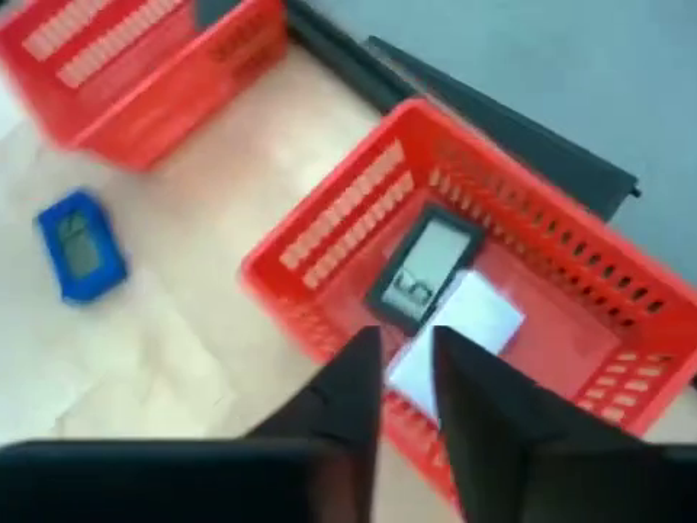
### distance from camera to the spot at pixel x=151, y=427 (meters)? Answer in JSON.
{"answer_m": 0.244}

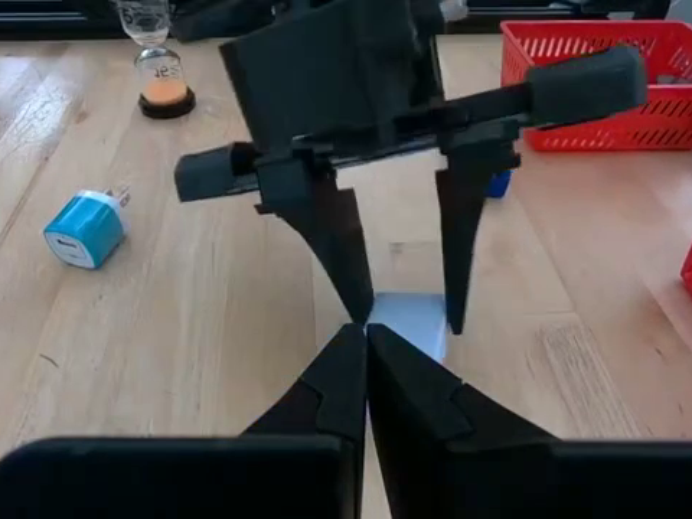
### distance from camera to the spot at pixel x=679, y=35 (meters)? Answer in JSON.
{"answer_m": 0.393}

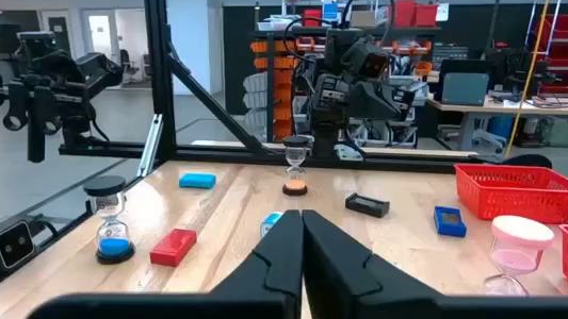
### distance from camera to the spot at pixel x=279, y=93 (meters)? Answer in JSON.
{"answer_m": 2.654}

